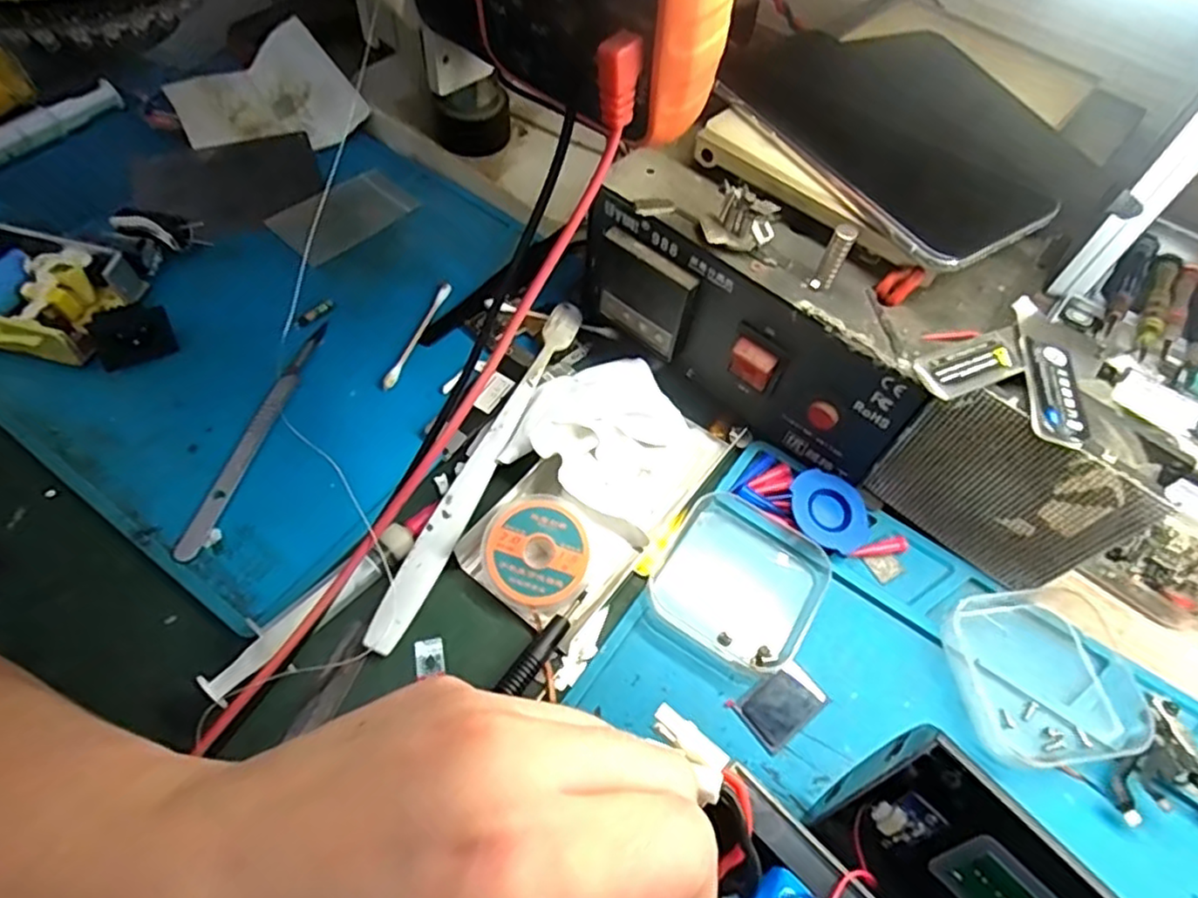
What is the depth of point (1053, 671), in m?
0.254
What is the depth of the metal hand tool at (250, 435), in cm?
29.9
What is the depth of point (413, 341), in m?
0.333
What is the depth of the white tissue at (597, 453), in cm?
30.2
